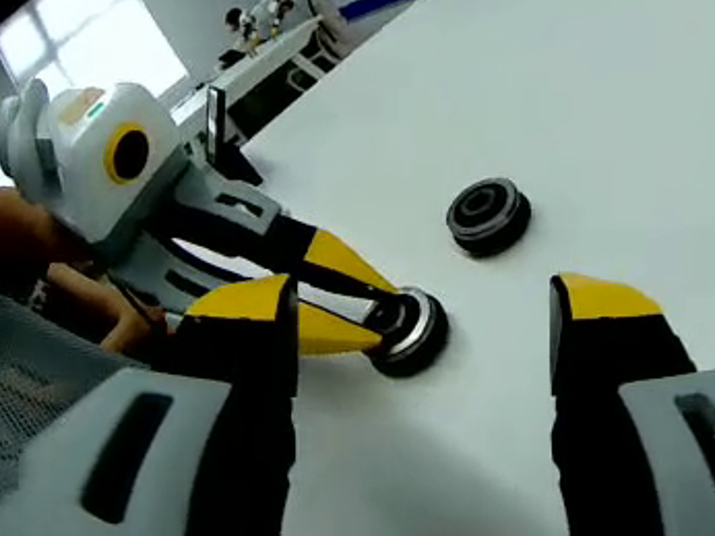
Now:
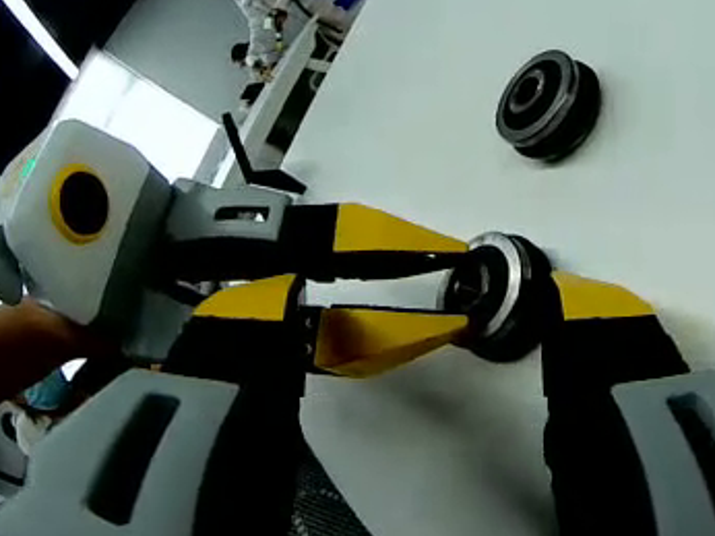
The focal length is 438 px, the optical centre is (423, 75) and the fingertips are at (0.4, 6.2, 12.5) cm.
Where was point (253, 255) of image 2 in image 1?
[239, 239]
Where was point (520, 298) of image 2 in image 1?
[421, 338]
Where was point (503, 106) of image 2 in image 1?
[456, 205]
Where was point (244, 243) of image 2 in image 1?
[235, 227]
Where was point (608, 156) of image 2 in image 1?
[519, 269]
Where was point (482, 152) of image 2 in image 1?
[428, 228]
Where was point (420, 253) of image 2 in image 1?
[363, 283]
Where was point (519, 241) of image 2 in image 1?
[433, 300]
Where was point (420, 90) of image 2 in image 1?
[395, 151]
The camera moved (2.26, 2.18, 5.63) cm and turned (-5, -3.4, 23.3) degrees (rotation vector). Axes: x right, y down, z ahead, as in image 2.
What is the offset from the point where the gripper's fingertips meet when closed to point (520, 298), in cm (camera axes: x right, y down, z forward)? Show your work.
Same point in image 1: (421, 338)
Lens distortion: too large to triangulate
Depth by eye: about 11.5 cm
Right of the camera: about 2.9 cm
Down from the camera: about 6.6 cm
From the fingertips = (right, down, depth) - fingertips = (2.9, 6.6, 11.5) - (0.4, 6.2, 12.5) = (2.5, 0.4, -1.0) cm
If I closed now, would that point be between the fingertips? maybe
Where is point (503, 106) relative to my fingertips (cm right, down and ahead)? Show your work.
Same point in image 1: (456, 205)
Lens distortion: too large to triangulate
Depth by eye: about 18.0 cm
Right of the camera = (x - centre x) * depth / focal length = (503 - 423) * 18.0 / 438 = 3.3 cm
Down from the camera = (y - centre y) * depth / focal length = (106 - 75) * 18.0 / 438 = 1.3 cm
From the fingertips = (right, down, depth) - fingertips = (3.3, 1.3, 18.0) - (0.4, 6.2, 12.5) = (2.9, -4.9, 5.5) cm
If I closed now, would that point be between the fingertips? no
